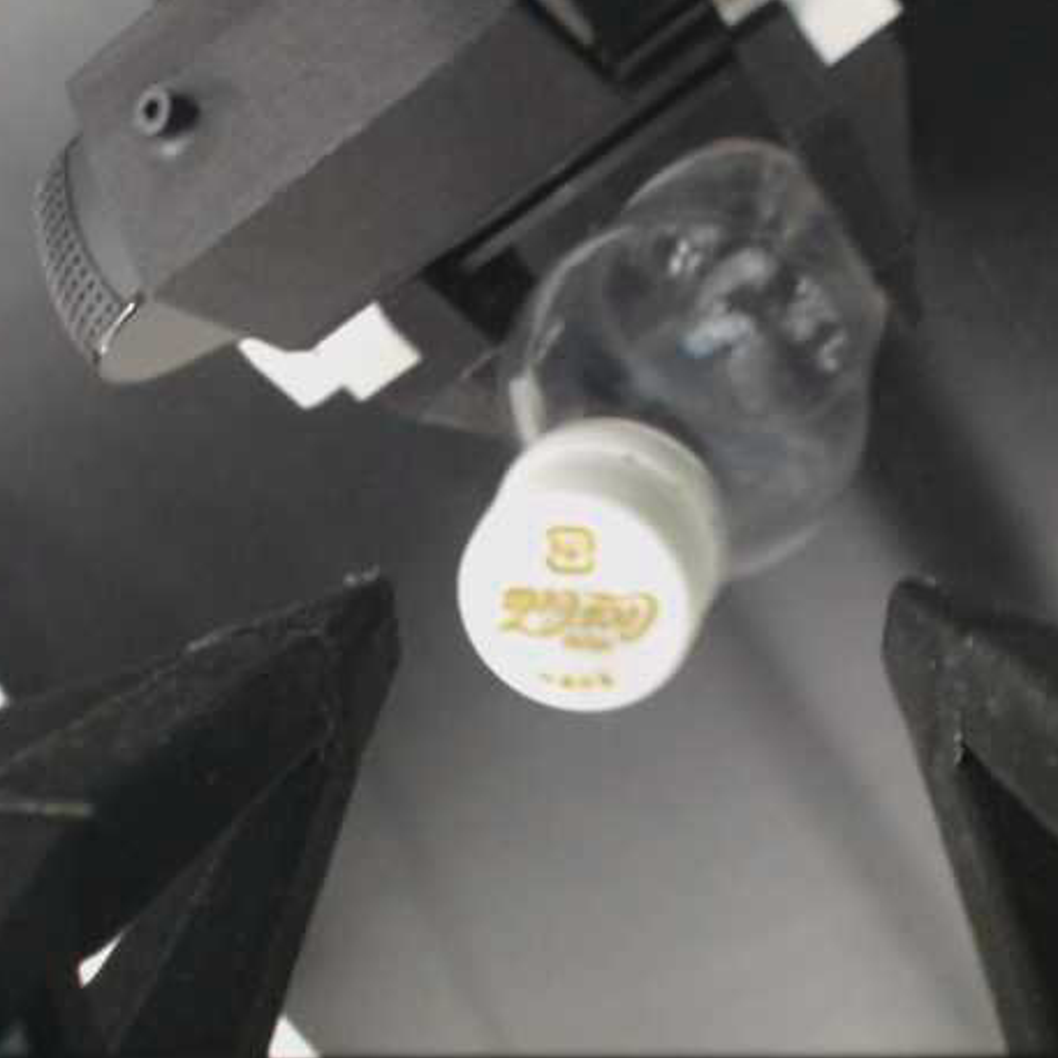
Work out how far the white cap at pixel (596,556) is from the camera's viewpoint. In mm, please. The camera is 181 mm from the white cap at pixel (596,556).
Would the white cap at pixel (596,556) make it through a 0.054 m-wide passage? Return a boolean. true
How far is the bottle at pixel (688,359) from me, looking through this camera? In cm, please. Around 23.3 cm.
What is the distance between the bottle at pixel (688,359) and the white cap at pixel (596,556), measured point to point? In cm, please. Close to 6.2 cm.
